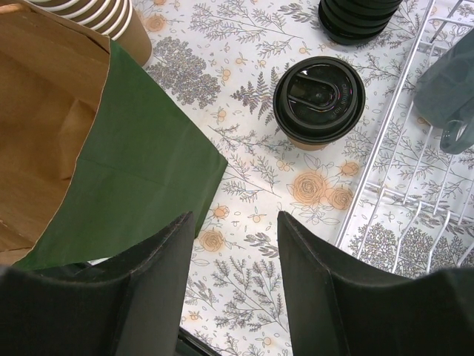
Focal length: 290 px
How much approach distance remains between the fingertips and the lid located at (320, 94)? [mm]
around 162 millimetres
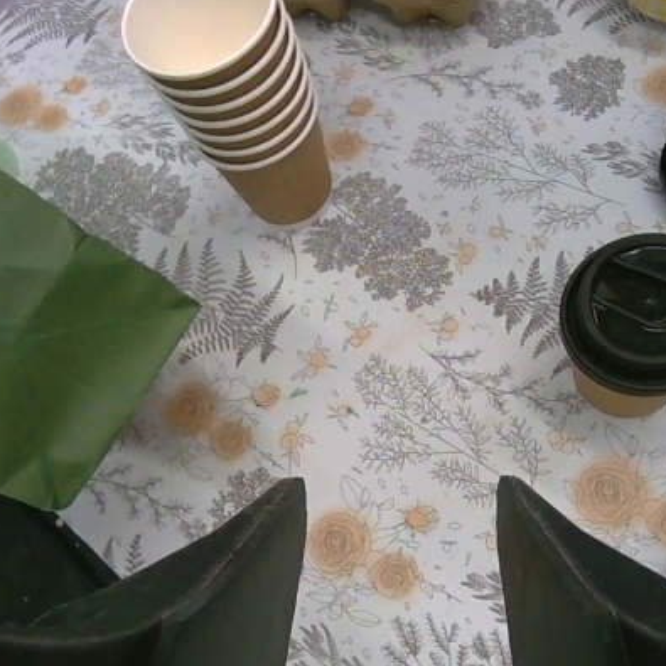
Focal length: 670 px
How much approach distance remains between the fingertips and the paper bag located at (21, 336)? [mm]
around 111 millimetres
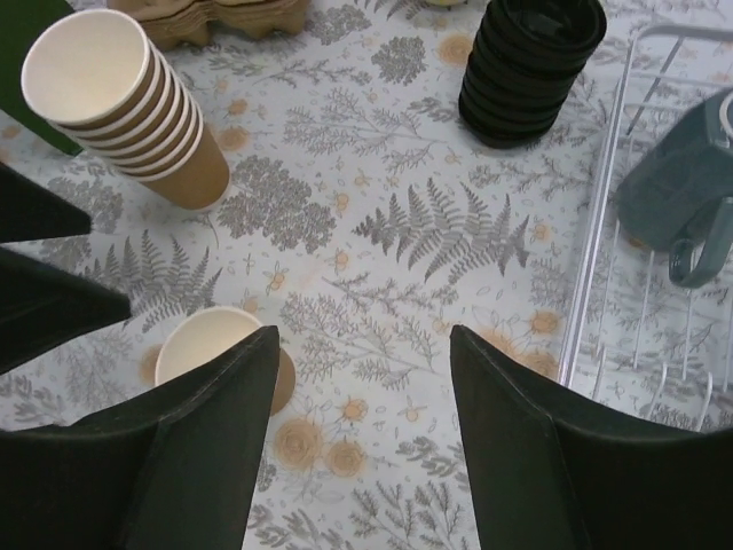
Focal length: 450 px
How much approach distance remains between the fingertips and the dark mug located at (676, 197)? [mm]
around 156 millimetres
